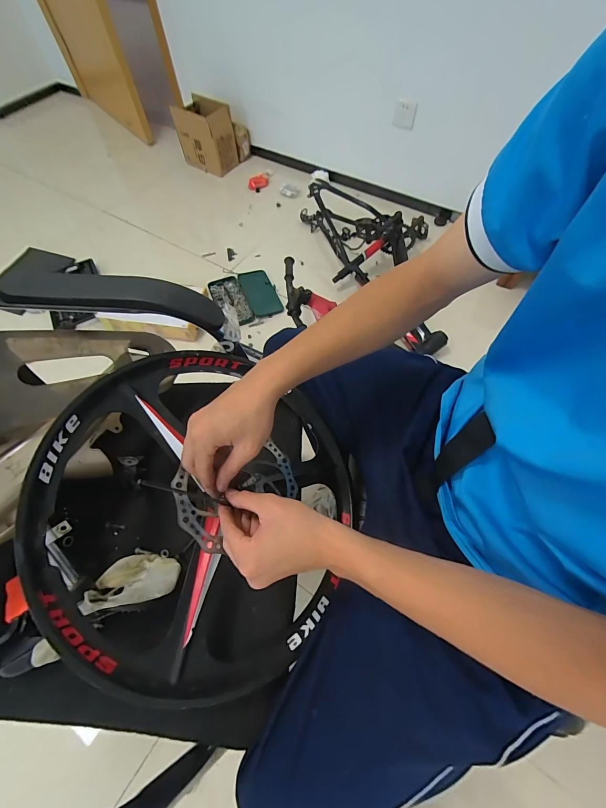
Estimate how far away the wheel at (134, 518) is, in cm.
41.3
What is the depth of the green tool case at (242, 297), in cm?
130.5
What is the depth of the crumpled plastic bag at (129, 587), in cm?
40.3
